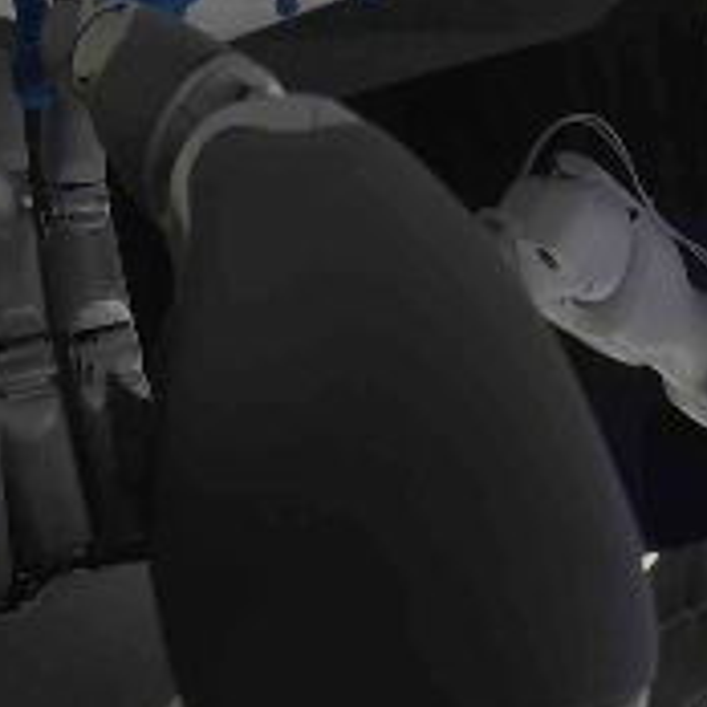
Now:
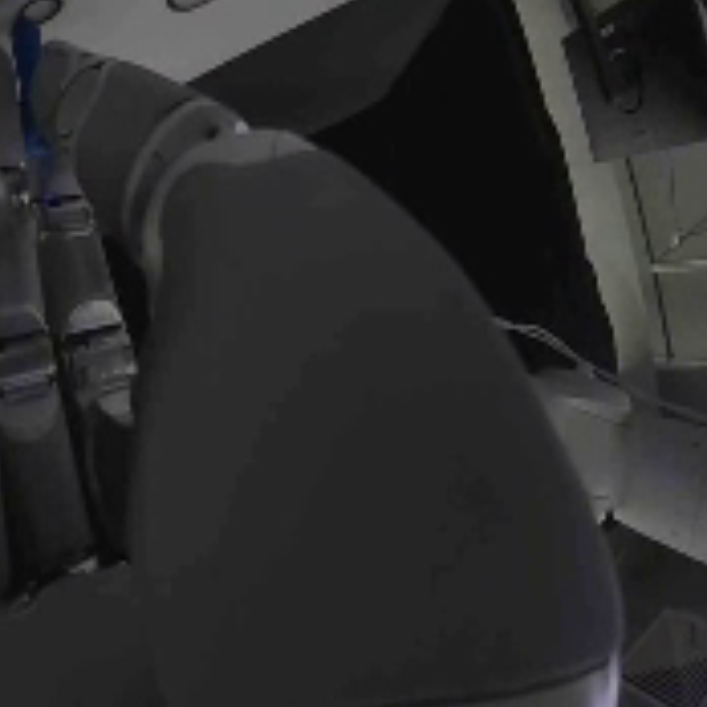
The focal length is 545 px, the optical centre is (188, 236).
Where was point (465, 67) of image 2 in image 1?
[659, 32]
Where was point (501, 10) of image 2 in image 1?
out of view
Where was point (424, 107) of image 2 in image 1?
[617, 63]
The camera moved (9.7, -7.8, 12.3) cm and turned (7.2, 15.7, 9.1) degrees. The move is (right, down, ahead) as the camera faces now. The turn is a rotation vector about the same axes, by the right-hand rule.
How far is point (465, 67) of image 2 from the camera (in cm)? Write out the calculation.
Match in image 1: (659, 32)
Lens distortion: too large to triangulate
Estimated depth ≈ 126.0 cm
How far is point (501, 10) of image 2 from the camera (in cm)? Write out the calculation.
Match in image 1: out of view, so can't triangulate
Estimated depth ≈ 120.0 cm
